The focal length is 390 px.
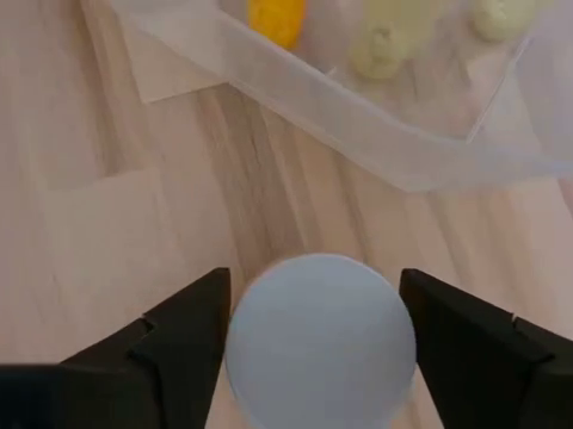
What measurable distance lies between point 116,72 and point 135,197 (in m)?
0.05

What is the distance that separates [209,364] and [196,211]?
82 millimetres

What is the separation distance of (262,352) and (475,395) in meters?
0.04

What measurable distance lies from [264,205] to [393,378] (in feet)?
0.29

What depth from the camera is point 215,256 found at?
6.05 inches

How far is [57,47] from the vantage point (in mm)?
162

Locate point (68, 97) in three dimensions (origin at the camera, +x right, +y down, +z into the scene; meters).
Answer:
(-0.091, -0.049, 0.160)

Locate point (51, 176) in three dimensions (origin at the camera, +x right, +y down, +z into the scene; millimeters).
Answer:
(-96, -15, 156)

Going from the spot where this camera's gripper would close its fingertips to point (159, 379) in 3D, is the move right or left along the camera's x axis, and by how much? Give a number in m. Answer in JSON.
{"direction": "left", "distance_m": 0.030}

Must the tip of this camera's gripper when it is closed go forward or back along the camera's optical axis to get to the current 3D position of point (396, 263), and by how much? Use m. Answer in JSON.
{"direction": "forward", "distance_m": 0.045}

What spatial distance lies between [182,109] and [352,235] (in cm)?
8.7

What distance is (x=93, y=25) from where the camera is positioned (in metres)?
0.16

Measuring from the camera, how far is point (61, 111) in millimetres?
159

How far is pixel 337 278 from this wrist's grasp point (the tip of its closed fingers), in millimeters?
26

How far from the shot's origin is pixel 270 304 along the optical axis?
0.268 ft

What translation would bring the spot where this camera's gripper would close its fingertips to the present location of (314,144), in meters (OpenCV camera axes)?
(0.001, -0.048, 0.049)

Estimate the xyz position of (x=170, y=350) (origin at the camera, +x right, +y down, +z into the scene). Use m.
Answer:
(-0.019, 0.022, 0.063)

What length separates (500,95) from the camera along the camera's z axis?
161mm

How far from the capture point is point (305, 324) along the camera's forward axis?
3.17 inches

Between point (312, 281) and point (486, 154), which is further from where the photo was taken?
point (486, 154)

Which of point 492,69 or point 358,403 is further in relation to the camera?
point 492,69

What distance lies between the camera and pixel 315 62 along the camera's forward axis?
0.524 ft

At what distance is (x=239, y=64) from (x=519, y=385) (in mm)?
139

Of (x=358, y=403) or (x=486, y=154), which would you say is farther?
(x=486, y=154)

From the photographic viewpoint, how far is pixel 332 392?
0.08 meters
